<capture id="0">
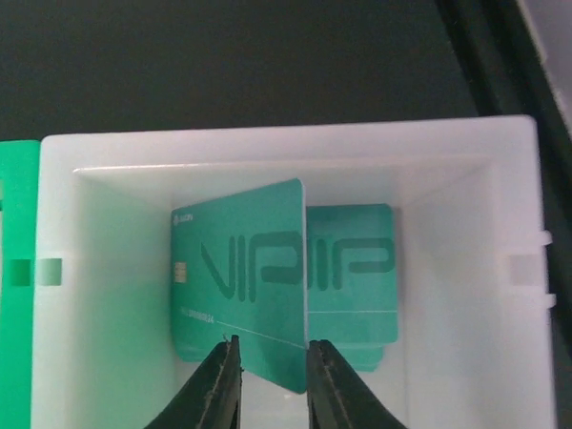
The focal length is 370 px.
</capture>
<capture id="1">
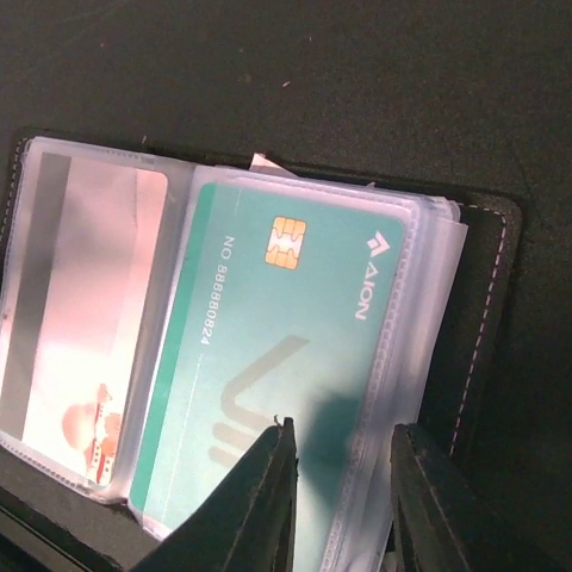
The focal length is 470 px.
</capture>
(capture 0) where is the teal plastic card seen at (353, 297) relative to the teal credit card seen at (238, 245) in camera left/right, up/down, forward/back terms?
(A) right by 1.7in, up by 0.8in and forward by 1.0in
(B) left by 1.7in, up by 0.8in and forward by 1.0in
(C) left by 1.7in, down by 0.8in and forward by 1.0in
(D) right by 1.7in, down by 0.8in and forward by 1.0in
D
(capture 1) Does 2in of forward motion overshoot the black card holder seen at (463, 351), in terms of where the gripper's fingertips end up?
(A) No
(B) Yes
B
